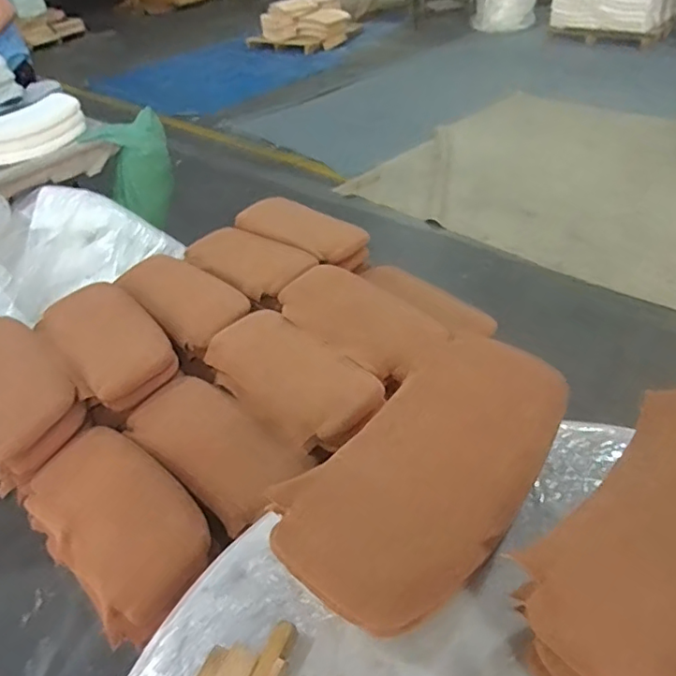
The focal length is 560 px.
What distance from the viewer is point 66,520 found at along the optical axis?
1.154m

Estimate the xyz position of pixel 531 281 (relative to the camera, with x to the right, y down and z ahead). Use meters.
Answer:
(0.775, -0.227, 2.251)

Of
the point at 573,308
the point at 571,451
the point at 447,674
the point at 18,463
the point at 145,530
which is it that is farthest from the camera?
the point at 573,308

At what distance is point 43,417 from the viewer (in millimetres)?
1233

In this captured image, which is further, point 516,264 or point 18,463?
point 516,264

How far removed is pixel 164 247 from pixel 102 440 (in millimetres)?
1211

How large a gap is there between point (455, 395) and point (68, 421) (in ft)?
2.938

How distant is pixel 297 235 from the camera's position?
1738mm

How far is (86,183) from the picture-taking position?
2.357 meters

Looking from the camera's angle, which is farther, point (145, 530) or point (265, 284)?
point (265, 284)

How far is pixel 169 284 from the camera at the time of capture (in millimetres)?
1555

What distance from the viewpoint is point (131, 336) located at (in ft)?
4.650

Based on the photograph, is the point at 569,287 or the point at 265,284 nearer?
the point at 265,284

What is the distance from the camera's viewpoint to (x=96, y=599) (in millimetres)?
1031

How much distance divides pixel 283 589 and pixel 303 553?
129 mm

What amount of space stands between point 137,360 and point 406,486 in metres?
0.890

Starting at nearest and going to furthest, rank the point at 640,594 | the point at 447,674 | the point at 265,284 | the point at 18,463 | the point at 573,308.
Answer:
the point at 640,594, the point at 447,674, the point at 18,463, the point at 265,284, the point at 573,308

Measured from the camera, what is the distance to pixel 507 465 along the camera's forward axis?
69.3cm

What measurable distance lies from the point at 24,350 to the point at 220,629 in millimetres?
969

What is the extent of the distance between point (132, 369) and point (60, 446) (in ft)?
0.749

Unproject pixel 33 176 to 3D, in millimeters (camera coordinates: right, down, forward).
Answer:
(-1278, -677, 2357)

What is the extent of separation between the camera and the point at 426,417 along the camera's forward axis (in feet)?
2.458

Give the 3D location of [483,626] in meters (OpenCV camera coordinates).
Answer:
(0.183, 0.362, 0.705)
